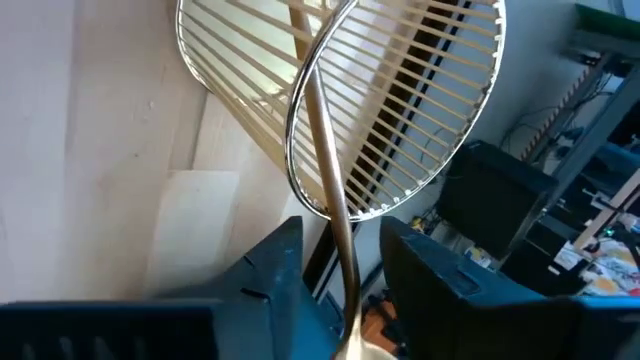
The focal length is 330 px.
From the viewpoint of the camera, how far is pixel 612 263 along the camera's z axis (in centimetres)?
232.2

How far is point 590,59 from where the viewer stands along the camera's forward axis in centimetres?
233.8

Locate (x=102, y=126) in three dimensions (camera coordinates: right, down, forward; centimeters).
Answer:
(-9.4, -2.3, 14.1)

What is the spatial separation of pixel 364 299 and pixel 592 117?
80.22 inches

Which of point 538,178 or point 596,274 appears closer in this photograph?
point 538,178

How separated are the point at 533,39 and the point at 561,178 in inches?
35.26

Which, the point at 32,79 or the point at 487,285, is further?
the point at 32,79

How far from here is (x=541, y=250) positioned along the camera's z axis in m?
2.71

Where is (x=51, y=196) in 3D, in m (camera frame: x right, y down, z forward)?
(-0.119, 0.008, 0.144)

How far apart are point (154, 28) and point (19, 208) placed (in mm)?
97

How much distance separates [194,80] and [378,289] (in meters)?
2.71

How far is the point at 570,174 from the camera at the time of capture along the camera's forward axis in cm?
205.9

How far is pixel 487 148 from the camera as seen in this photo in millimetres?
2150

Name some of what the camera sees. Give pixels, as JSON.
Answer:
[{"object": "wire utensil holder", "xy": [400, 90]}, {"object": "slim metal spoon handle", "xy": [323, 150]}]

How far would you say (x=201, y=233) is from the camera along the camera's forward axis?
8.08 inches

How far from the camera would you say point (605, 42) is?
2008 millimetres

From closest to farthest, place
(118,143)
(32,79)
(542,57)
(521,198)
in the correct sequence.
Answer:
(32,79) < (118,143) < (521,198) < (542,57)

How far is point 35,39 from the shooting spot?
11.4 cm
